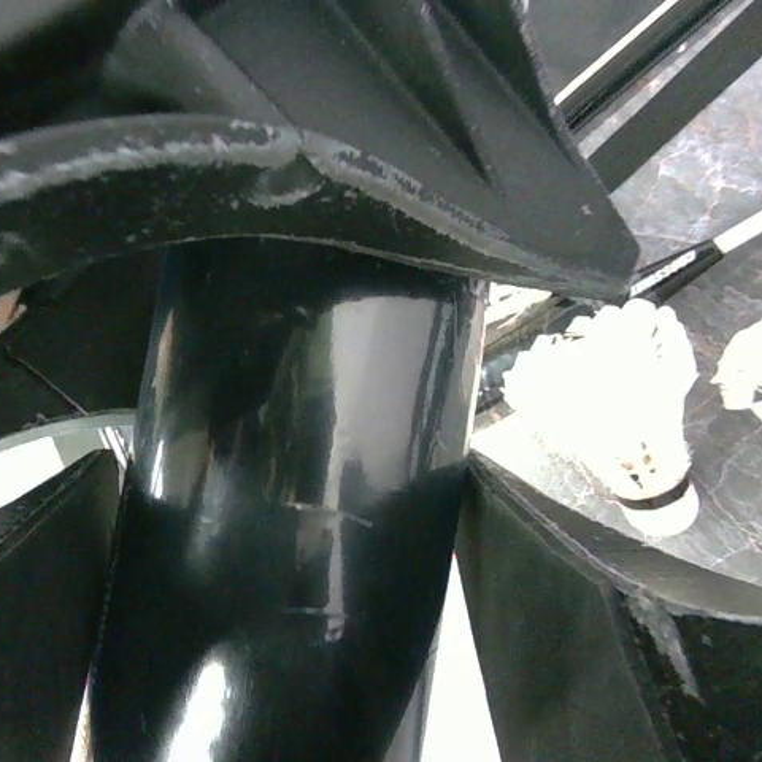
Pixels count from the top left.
Printing this photo line by line beginning at the top, would the black tube at x=286, y=527 start printing later than the white feather shuttlecock at x=599, y=381?
=> yes
Starting at the white feather shuttlecock at x=599, y=381 and applying the offset to the black tube at x=286, y=527 twice, on which side of the black tube at x=286, y=527 do you land, left or right?
=> left
To focus on the white feather shuttlecock at x=599, y=381 instead of the black tube at x=286, y=527, should a photographer set the lens farther or nearer?
=> farther
If the white feather shuttlecock at x=599, y=381 were knocked straight sideways toward the farther of the photo's left and right edges, which edge would it head for, right or left?
=> left
